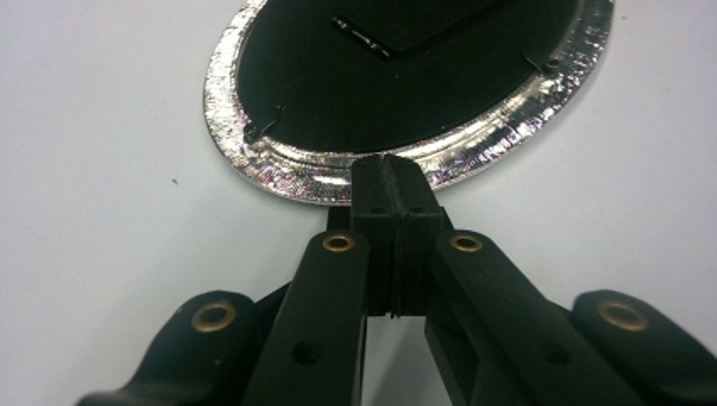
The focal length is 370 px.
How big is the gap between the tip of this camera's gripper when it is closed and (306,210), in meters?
0.022

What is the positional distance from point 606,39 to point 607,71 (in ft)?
0.038

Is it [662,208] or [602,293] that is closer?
[602,293]

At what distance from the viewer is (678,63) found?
0.131 metres

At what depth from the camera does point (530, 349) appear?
1.91 inches

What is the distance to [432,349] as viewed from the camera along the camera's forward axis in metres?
0.080

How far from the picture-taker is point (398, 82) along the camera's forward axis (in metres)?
0.118

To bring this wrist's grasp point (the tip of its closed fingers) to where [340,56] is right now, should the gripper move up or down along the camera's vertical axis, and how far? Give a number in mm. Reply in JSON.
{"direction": "up", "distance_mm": 46}

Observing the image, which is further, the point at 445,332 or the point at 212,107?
the point at 212,107

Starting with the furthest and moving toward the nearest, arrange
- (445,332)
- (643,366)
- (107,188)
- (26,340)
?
(107,188)
(26,340)
(445,332)
(643,366)

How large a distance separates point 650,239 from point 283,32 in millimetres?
139

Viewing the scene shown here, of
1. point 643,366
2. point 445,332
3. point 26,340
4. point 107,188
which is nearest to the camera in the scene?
point 643,366

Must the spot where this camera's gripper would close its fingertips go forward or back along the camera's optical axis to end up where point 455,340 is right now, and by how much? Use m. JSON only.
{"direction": "back", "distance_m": 0.039}

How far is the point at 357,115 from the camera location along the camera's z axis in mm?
113

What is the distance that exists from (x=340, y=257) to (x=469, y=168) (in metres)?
0.063

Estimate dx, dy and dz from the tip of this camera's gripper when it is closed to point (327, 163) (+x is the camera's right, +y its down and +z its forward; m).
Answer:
(-0.014, -0.007, 0.001)

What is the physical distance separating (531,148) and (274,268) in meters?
0.090

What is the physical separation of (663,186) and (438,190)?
68 mm

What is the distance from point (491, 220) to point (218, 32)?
13.1 centimetres

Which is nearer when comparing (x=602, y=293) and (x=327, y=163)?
(x=602, y=293)

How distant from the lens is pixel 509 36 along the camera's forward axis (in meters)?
0.130

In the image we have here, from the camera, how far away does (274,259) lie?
10.7cm

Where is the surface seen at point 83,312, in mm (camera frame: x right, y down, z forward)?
(-78, 31, 103)

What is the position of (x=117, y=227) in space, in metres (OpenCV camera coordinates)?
(-0.076, 0.008, 0.115)

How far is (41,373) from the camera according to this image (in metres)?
0.097

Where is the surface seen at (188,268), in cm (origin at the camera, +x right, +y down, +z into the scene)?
(-5.0, 1.9, 10.8)

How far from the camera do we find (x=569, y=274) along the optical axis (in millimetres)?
100
